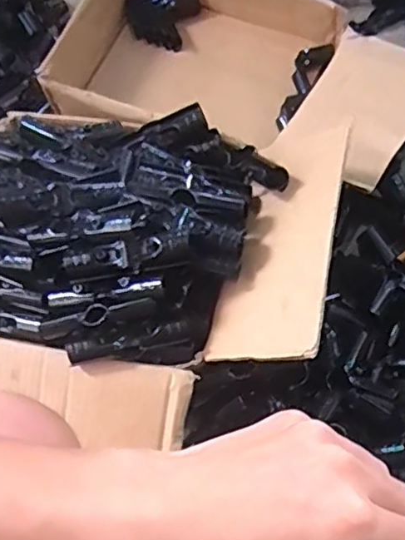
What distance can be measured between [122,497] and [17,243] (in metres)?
0.469

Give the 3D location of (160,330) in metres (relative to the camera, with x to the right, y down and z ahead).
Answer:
(-0.043, 0.066, 0.655)

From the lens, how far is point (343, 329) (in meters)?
0.721

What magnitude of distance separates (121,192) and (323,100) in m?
0.290

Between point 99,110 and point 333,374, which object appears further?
point 99,110

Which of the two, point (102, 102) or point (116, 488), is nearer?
point (116, 488)

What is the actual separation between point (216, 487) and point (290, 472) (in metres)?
0.033

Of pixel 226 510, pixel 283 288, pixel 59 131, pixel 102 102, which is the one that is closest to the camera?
pixel 226 510

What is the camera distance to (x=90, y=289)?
2.159 feet

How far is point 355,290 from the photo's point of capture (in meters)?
0.749

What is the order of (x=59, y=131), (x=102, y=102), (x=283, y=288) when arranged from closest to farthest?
1. (x=283, y=288)
2. (x=59, y=131)
3. (x=102, y=102)

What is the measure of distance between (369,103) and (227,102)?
0.860ft

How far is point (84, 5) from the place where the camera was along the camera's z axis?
0.901m

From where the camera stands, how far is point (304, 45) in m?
0.917

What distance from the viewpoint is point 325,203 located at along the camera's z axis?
2.098ft

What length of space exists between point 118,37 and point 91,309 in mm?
513

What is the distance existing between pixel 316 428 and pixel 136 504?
0.086 meters

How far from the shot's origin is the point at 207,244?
0.637 metres

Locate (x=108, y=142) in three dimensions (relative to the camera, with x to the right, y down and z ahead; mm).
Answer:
(-108, -145, 765)

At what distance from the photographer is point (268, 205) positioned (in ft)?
2.296

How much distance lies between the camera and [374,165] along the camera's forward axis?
72.1 cm

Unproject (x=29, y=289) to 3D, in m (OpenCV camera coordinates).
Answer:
(-0.184, 0.024, 0.688)

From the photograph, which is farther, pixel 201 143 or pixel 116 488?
pixel 201 143
